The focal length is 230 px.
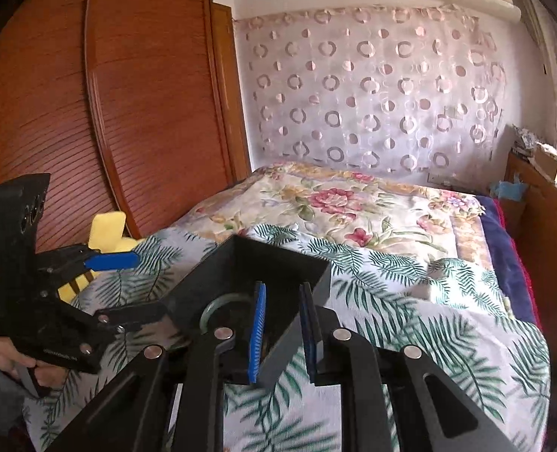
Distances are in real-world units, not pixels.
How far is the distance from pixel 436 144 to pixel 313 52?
126.0 cm

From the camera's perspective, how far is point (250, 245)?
0.267m

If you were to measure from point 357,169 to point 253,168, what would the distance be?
3.580 feet

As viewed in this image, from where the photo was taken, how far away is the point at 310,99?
1.782 m

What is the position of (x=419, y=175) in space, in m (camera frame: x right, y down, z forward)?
(1.198, -0.439, 1.665)

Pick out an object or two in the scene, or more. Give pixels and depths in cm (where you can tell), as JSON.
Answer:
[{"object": "box", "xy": [268, 269], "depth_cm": 26.3}, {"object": "bangle", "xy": [216, 306]}, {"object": "wooden wardrobe", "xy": [96, 130], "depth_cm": 60.2}]

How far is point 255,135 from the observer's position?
2210mm

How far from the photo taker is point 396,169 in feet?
5.752

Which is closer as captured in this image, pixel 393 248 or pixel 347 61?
pixel 393 248

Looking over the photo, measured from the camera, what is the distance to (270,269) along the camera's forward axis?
262mm

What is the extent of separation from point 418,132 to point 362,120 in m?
0.478

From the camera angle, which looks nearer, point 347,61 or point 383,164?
point 347,61

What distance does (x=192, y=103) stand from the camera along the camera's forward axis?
3.290 feet

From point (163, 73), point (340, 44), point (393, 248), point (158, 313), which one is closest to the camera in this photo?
point (158, 313)

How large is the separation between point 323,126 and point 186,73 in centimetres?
129.3

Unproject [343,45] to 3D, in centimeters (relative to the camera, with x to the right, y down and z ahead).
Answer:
(51.6, -146.7, 138.2)

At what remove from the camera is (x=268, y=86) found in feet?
6.144

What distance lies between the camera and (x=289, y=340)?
0.170 meters
